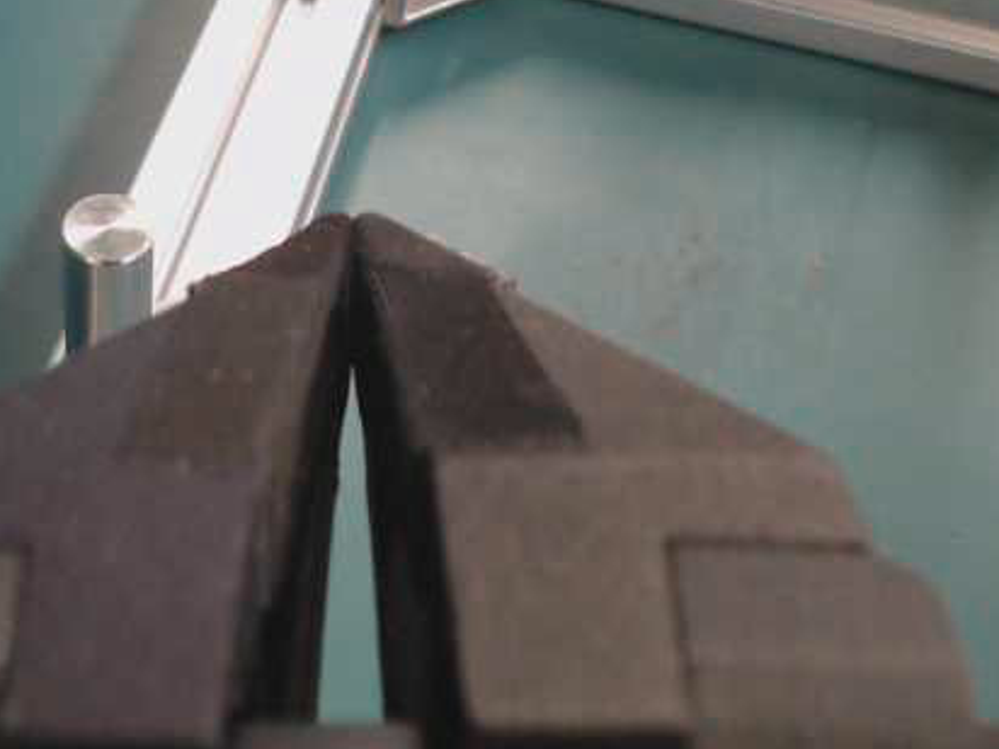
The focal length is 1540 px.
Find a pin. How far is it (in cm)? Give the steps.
Pixel: (107, 267)
Opposite edges: (64, 275), (151, 275)
Size in pixels = 151 - 64 = 87 px
Real size ≈ 1.1 cm
Distance = focal length · real size / size in pixels = 1540 · 1.1 / 87 = 19.5 cm
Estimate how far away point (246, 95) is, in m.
0.301
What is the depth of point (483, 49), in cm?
35.0
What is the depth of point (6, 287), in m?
0.292
